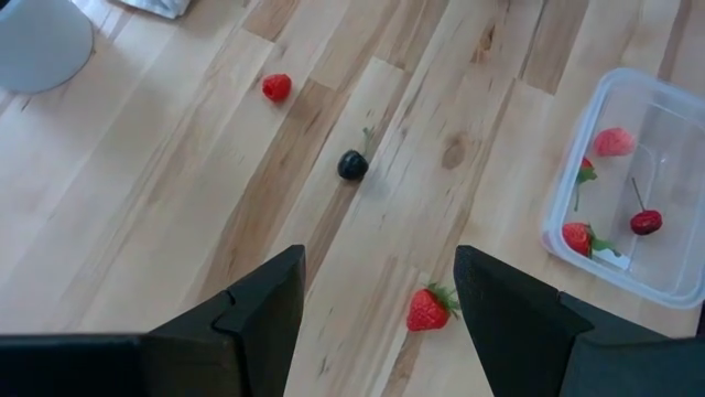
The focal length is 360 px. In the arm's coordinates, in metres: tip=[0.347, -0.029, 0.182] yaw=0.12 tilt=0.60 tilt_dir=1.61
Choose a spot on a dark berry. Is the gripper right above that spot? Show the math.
Dark berry: pixel (351, 165)
Going straight down, the gripper lands at: (355, 281)
Offset right in the image ≈ -0.005 m
Offset up in the image ≈ 0.094 m
Image right, in the arm's axes = (cos(yaw), sin(yaw)) = (cos(0.12), sin(0.12)) = (0.993, 0.120)
Image up, in the arm's axes = (-sin(yaw), cos(yaw)) = (-0.120, 0.993)
Move = offset right × image right + offset up × image up = -0.005 × (0.993, 0.120) + 0.094 × (-0.120, 0.993) = (-0.016, 0.093) m
Target = tip + move = (0.347, -0.029) + (-0.016, 0.093) = (0.331, 0.064) m
Length of the move = √((-0.016)² + 0.093²) = 0.094 m
Lined up (within 0.02 m)? 0.094 ≥ 0.02, so no
